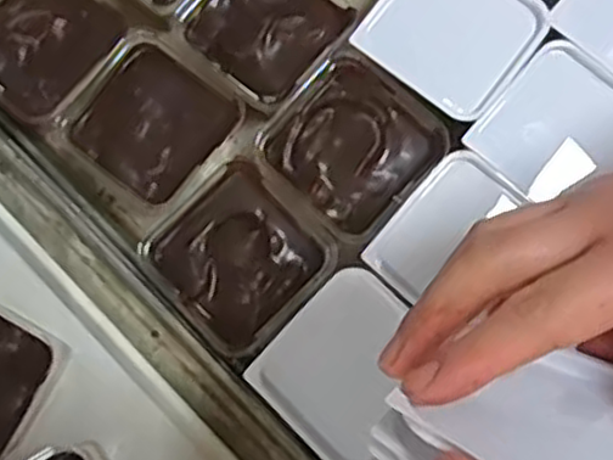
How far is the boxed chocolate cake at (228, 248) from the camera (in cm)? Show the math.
Endpoints: (293, 215), (188, 320)
Real size: about 9.3 cm
Apparent size = sqrt((293 - 188)^2 + (320 - 215)^2) = 148 px
Focal length: about 820 px
Depth = focal length * real size / apparent size = 820 * 9.3 / 148 = 51.5 cm
